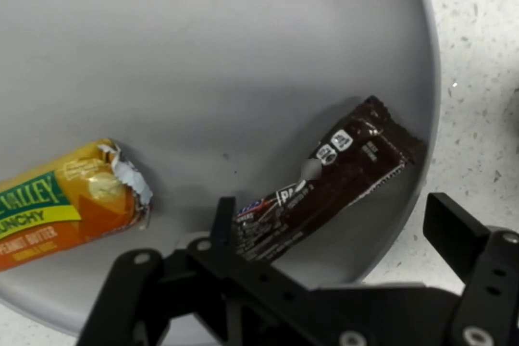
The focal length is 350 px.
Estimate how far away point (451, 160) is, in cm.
16.6
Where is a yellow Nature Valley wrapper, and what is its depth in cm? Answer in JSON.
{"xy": [40, 206], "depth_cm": 15.5}
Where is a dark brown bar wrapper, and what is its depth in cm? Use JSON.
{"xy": [339, 180], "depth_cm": 15.6}
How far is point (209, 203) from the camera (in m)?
0.18
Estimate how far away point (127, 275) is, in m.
0.10
